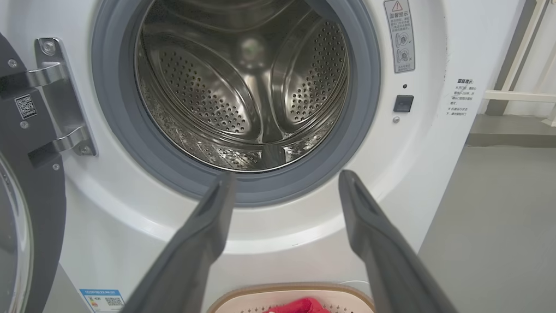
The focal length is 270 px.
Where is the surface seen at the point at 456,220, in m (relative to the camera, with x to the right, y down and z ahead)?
(0.578, 0.208, 0.830)

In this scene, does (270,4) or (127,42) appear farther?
(270,4)

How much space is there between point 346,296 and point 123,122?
44.9 centimetres

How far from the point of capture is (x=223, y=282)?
46.5 centimetres

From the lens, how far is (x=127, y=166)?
1.198ft

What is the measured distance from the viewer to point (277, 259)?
44.3 cm

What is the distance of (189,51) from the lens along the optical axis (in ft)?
2.098

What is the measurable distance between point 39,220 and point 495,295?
2.904 ft

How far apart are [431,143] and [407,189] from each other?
0.250ft

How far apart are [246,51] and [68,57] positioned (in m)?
0.409

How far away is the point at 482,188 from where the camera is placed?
38.51 inches

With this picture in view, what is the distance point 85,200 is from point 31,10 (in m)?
0.231

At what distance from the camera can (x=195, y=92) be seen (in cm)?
69.3

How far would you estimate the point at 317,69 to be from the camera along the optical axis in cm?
65.0

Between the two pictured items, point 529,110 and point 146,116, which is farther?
point 529,110

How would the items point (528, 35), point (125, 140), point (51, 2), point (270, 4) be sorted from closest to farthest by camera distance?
point (51, 2) → point (125, 140) → point (270, 4) → point (528, 35)

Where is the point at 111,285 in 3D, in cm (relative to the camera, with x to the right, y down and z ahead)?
(-28.4, 22.1, 45.7)

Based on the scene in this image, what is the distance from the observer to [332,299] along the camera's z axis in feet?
1.562

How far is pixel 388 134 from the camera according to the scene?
0.360 meters

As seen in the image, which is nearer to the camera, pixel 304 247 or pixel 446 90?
pixel 446 90

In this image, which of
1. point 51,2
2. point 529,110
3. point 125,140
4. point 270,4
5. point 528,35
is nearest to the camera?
point 51,2

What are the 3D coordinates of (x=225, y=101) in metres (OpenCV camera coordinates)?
(-0.135, -0.142, 0.706)

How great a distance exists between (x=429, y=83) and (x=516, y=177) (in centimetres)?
111.3
